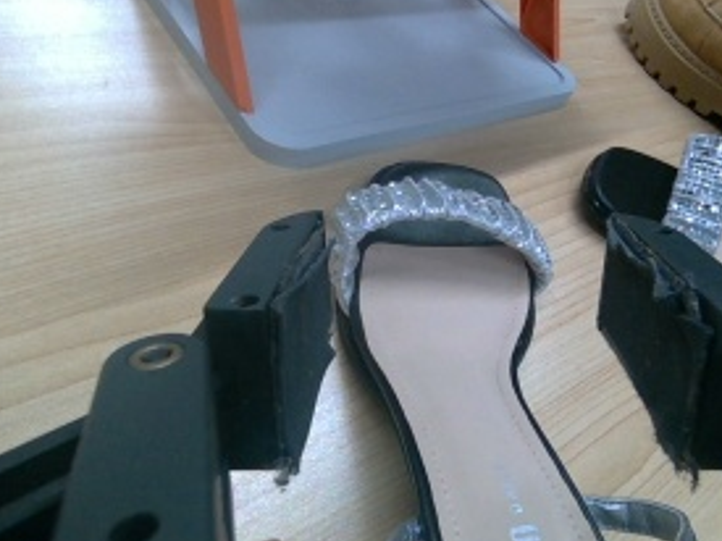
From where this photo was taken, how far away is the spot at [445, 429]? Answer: 173 mm or so.
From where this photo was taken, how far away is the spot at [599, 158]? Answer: 326 mm or so.
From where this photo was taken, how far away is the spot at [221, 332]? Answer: 79 mm or so.
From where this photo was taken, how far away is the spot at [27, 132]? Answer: 253 mm or so.
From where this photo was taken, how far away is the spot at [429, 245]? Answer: 245 mm or so.
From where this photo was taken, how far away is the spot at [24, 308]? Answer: 207 mm or so.
